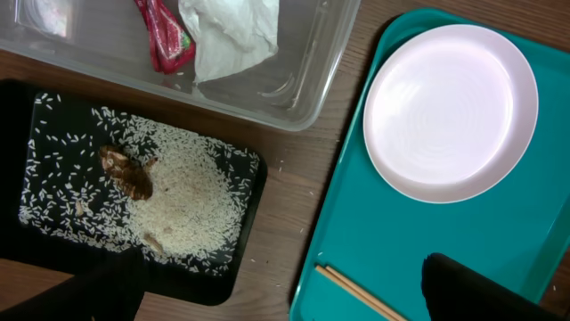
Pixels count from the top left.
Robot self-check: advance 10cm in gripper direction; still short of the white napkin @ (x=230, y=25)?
yes
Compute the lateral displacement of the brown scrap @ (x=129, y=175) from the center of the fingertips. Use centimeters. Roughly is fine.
I need to move sideways to line up with the brown scrap @ (x=129, y=175), and the move is 17cm to the left.
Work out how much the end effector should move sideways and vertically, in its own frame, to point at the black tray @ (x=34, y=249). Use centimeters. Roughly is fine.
To center the black tray @ (x=34, y=249) on the tool axis, the gripper moves 29cm to the left and 16cm down.
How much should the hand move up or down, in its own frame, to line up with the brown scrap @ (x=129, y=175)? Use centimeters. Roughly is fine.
The gripper's vertical error to the brown scrap @ (x=129, y=175), expressed in its own frame, is 8cm down.
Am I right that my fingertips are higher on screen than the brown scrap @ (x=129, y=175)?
No.
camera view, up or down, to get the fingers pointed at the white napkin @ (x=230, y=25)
In the camera picture, the jaws need to travel toward the white napkin @ (x=230, y=25) by going up.
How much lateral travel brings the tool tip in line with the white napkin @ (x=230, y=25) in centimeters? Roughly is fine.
The off-center distance of the white napkin @ (x=230, y=25) from the gripper centerline is 5cm to the left.
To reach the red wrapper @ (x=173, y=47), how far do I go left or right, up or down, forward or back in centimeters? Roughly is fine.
In gripper coordinates, the offset from the fingertips to the red wrapper @ (x=173, y=47) is 11cm to the left, 5cm up and 23cm forward.
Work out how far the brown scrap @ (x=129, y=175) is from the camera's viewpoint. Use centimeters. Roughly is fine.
The brown scrap @ (x=129, y=175) sits 30cm from the camera.
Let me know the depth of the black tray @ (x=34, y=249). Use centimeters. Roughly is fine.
The distance from the camera to the black tray @ (x=34, y=249) is 33cm.
